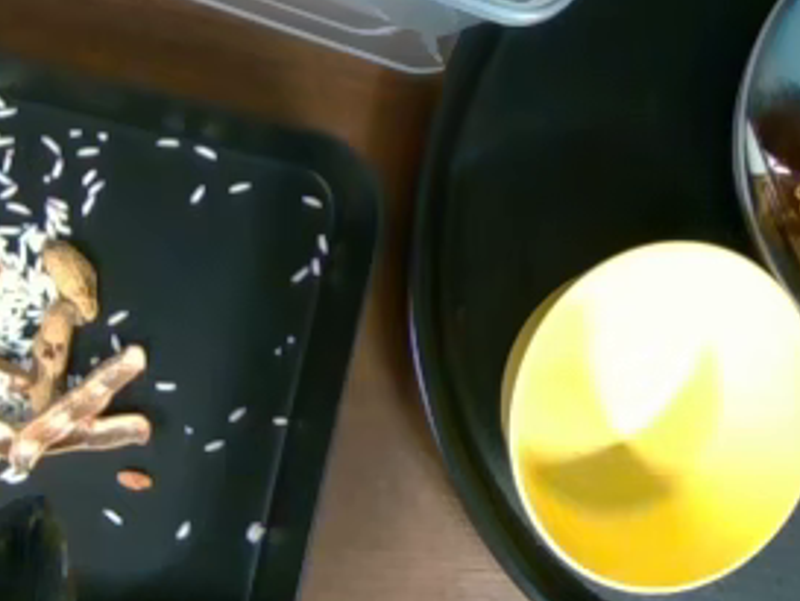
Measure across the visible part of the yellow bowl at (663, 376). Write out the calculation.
True span ≈ 12.0 cm
Opposite edges: (663, 244), (663, 590)
Span in pixels = 590 - 244 = 346 px
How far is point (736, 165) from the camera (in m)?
0.36
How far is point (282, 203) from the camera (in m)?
0.33
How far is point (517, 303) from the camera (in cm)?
35.6
